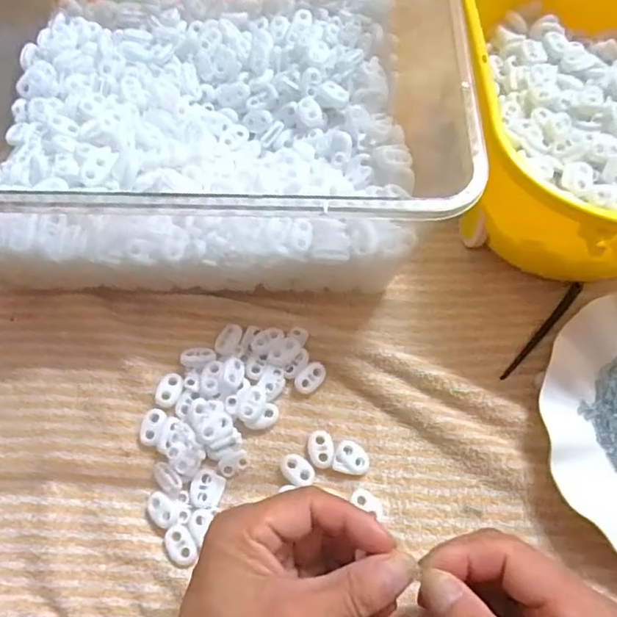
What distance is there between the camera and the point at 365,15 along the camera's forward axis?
1.313 ft

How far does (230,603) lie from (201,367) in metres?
0.152

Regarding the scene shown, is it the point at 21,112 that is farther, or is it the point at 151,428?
the point at 21,112

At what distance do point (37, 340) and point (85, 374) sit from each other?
0.048 m

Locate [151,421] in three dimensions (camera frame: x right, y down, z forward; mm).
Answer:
(-97, 70, 338)

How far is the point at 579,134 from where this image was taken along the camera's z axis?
35.2cm

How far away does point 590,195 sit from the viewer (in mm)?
341

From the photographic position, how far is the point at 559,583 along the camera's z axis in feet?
0.747

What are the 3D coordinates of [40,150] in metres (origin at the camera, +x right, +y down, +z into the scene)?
(-0.172, -0.101, 0.352)

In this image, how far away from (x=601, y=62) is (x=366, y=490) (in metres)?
0.338

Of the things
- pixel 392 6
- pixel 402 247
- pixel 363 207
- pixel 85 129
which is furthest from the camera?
pixel 392 6

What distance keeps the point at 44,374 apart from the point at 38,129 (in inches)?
6.38

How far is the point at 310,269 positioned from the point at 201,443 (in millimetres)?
123

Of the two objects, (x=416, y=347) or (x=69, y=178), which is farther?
(x=416, y=347)

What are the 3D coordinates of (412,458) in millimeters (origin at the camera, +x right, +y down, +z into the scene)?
(64, 93, 337)

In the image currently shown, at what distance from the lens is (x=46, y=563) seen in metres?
0.310

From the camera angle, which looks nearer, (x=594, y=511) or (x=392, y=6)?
(x=594, y=511)

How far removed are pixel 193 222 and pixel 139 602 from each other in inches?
8.63

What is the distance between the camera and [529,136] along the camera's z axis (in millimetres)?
360

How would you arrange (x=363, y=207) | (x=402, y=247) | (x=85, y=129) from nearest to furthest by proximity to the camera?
(x=363, y=207) → (x=402, y=247) → (x=85, y=129)

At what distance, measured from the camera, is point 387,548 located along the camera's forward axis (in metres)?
0.253

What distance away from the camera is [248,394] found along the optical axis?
13.39 inches

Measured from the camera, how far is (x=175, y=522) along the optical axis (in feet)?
1.037
